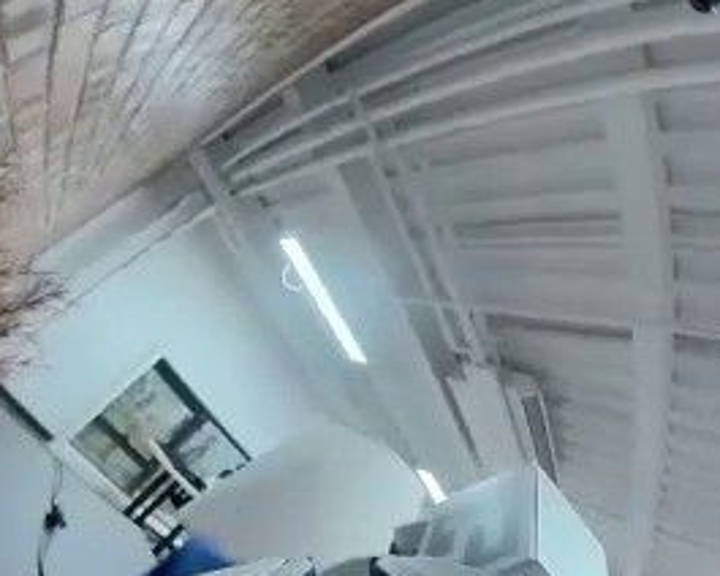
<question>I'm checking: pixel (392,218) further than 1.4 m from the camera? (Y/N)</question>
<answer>Y</answer>
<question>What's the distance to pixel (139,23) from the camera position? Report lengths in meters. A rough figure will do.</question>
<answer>about 0.5 m</answer>
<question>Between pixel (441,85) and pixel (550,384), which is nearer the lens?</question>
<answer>pixel (441,85)</answer>
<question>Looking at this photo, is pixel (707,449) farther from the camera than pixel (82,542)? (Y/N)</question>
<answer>Y</answer>
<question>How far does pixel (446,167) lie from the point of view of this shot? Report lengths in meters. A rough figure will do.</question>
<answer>about 2.5 m</answer>
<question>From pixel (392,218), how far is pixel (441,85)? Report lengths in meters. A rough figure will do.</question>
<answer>about 1.3 m</answer>
